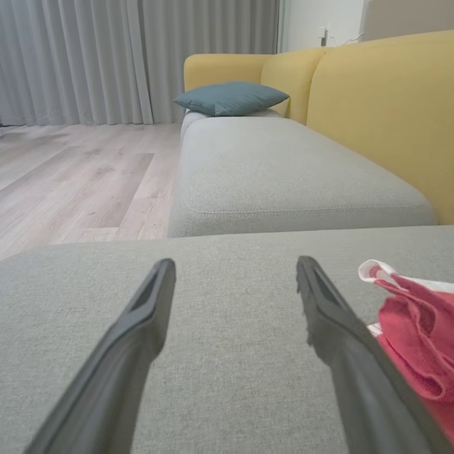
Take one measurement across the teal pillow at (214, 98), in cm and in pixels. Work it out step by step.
Physical size ≈ 64.8 cm
Endpoints: (174, 100), (289, 97)
Size in the image = √((289 − 174)² + (100 − 97)²) = 115 px
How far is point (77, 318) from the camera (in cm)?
27.8
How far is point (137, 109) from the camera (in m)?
3.39
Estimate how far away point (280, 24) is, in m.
3.04
